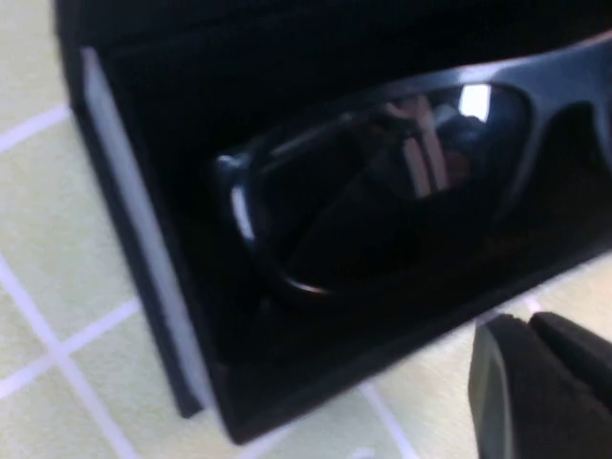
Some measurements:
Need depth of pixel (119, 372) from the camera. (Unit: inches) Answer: 4.7 inches
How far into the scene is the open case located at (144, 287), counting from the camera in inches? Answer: 4.8 inches
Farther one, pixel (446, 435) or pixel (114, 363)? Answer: pixel (446, 435)
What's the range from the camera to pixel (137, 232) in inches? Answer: 4.7 inches
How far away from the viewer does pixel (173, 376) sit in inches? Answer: 4.9 inches
